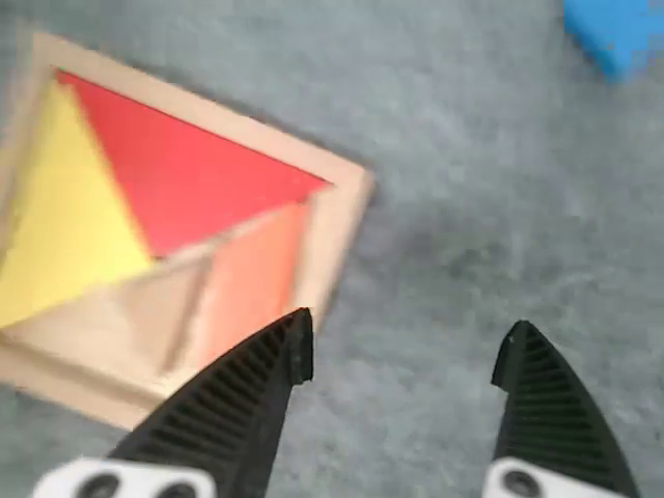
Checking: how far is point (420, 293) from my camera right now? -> approx. 17.9 centimeters
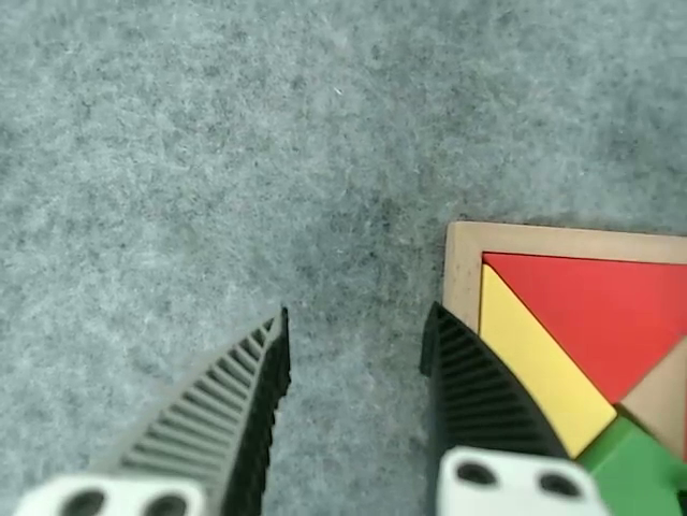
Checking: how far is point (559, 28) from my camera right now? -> approx. 15.9 centimeters
